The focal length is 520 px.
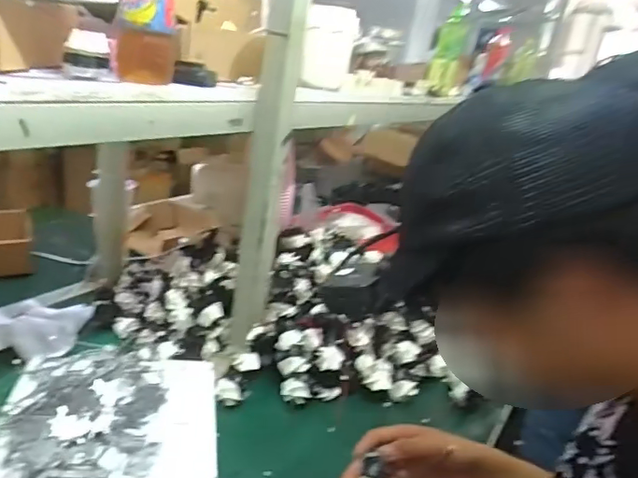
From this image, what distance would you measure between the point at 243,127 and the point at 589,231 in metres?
0.477

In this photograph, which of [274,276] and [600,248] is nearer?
[600,248]

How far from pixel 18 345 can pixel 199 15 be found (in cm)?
53.3

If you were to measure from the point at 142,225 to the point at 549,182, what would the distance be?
41.43 inches

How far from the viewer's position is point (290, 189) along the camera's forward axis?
0.970 m

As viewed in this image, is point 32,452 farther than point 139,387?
No

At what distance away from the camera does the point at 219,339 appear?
32.30 inches

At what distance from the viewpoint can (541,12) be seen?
2.347 meters

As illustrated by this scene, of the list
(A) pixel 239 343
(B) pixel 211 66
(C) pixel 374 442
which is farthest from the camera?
(A) pixel 239 343

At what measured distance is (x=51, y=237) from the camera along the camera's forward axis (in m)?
1.194

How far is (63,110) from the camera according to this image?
0.464 metres

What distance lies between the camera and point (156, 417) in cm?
60.5

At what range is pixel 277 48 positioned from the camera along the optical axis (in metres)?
0.687

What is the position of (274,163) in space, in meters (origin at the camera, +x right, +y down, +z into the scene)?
(-0.064, -0.105, 0.726)

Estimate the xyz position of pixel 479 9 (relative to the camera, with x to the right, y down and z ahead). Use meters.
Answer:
(0.747, -1.084, 2.569)

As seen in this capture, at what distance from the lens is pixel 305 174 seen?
2080 mm

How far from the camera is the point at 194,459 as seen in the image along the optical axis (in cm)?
57.3

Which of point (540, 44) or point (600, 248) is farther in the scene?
point (540, 44)

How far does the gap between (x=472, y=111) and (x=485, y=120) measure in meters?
0.023

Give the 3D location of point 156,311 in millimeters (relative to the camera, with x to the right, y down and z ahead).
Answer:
(-259, 115, 806)

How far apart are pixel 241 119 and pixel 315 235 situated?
36.6 cm

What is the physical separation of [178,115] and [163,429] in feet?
1.200

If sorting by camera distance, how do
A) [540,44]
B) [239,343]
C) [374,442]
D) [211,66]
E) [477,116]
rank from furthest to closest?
1. [540,44]
2. [239,343]
3. [211,66]
4. [374,442]
5. [477,116]
